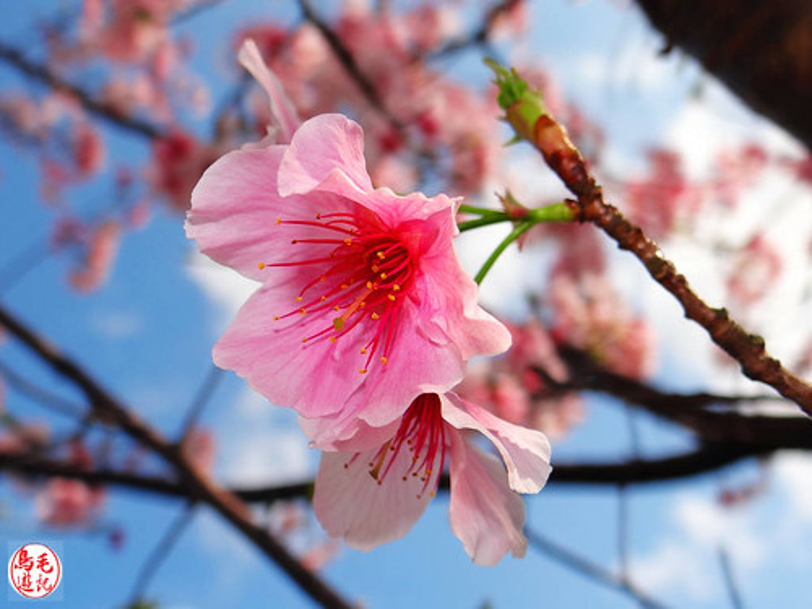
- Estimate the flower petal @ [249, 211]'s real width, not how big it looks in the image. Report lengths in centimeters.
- 1.3 cm
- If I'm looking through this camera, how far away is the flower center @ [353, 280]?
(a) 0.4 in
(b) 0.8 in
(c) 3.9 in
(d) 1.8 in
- (c)
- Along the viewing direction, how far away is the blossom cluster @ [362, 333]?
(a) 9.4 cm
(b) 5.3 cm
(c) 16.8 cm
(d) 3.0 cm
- (a)
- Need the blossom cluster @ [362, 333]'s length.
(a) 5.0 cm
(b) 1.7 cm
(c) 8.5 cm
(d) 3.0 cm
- (a)
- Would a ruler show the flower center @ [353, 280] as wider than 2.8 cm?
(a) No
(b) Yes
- (a)
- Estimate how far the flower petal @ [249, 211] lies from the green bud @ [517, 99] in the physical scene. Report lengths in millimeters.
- 26 mm
